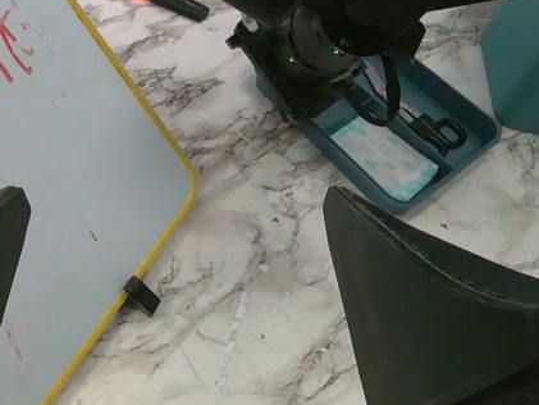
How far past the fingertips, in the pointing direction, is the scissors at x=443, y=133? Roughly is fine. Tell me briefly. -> Close to 10 inches.
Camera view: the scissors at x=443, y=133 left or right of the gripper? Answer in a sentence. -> For the scissors at x=443, y=133, it's right.
